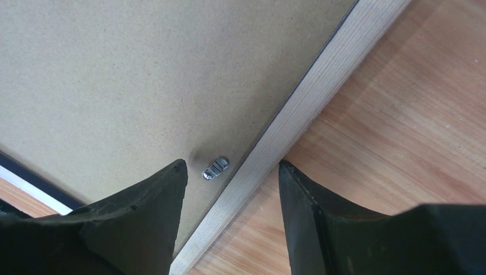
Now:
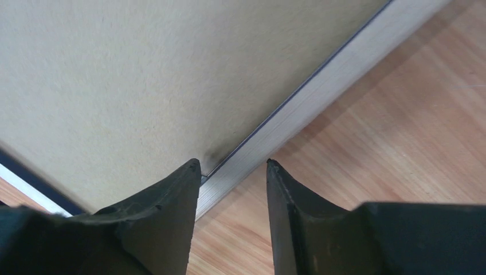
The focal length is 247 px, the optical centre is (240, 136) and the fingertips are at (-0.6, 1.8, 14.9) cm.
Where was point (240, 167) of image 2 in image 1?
[261, 164]
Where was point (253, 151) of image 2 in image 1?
[270, 146]
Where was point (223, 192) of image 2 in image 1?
[248, 192]
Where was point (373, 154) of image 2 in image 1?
[407, 130]
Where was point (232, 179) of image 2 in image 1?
[255, 177]
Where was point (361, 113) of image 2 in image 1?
[385, 85]
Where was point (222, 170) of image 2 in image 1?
[244, 167]
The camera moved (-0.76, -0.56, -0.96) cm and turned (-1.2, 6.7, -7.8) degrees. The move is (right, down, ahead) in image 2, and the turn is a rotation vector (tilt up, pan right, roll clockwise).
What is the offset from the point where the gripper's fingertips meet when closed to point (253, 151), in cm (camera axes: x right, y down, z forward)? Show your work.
Match in image 1: (270, 146)
Lens distortion: small
With the camera's turn undone = (270, 146) rotated by (1.2, -6.7, 7.8) degrees = (240, 143)
Shift in x = 240 - 253 = -13 px
Pixels from centre = 240 - 240 = 0 px
Depth = (focal length * move right - pixels from centre * move ahead) / shift = (247 * (-0.76) - 0 * (-0.96)) / (-13) = (-187.72 - 0) / (-13) = -187.72 / (-13) = 14.4 cm
Right of the camera = (x - centre x) * depth / focal length = (253 - 240) * 14.4 / 247 = 0.8 cm
Down from the camera = (y - centre y) * depth / focal length = (151 - 136) * 14.4 / 247 = 0.9 cm
Offset = (right, down, depth) - fingertips = (0.8, 0.9, 14.4) - (-0.6, 1.8, 14.9) = (1.4, -0.9, -0.5) cm
Between the fingers? yes
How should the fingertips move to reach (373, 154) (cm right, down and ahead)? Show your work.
Match in image 1: (407, 130)
Lens distortion: small
With the camera's turn undone = (407, 130) rotated by (1.2, -6.7, 7.8) degrees = (368, 145)
Shift in y = 145 - 154 = -9 px, too small to triangulate
Depth ~ 14.3 cm
Right of the camera = (x - centre x) * depth / focal length = (373 - 240) * 14.3 / 247 = 7.7 cm
Down from the camera = (y - centre y) * depth / focal length = (154 - 136) * 14.3 / 247 = 1.0 cm
Offset = (right, down, depth) - fingertips = (7.7, 1.0, 14.3) - (-0.6, 1.8, 14.9) = (8.3, -0.8, -0.6) cm
Between the fingers? no
